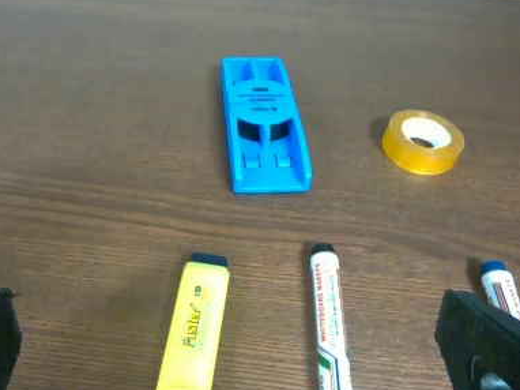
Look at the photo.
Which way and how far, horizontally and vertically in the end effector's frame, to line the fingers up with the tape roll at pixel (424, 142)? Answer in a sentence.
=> Go 14.6cm to the right and 6.4cm down.
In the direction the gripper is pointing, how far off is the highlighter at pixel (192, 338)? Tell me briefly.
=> 8.8cm from the fingertips.
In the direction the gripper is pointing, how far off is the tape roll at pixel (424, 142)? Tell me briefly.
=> 24.0cm from the fingertips.
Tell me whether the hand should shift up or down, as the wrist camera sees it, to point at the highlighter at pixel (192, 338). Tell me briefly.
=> Down from the camera's view.
